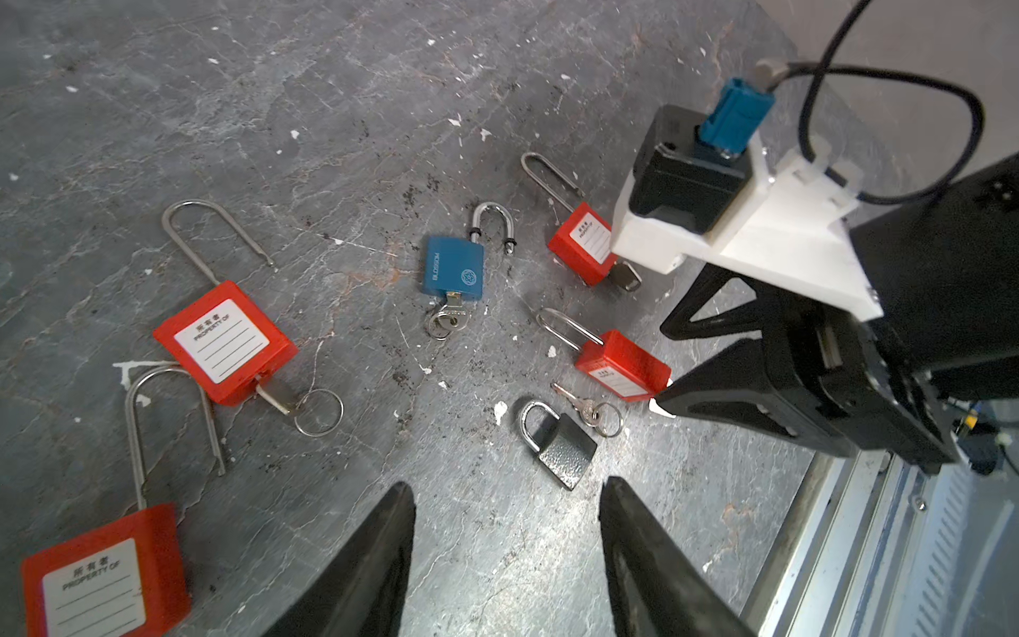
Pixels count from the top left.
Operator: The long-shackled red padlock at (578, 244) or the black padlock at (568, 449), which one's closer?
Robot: black padlock
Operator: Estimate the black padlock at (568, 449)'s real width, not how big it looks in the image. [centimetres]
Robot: 3.0
